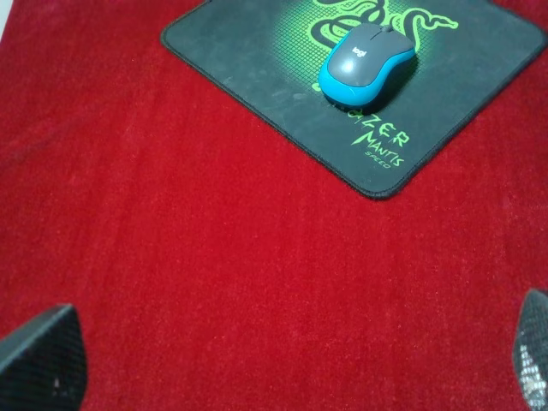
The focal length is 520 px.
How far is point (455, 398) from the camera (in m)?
0.323
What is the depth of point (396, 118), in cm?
43.4
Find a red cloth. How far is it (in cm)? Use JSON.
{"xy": [233, 280], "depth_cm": 37.0}
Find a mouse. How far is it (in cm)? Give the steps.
Position in the image: (356, 68)
Edge pixels: (329, 100), (394, 30)
Size in the image = sqrt((394 - 329)^2 + (100 - 30)^2) = 96 px
Physical size: about 8.3 cm
Distance from the camera = focal length * physical size / size in the image = 520 * 8.3 / 96 = 45.0 cm
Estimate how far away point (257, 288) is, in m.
0.366
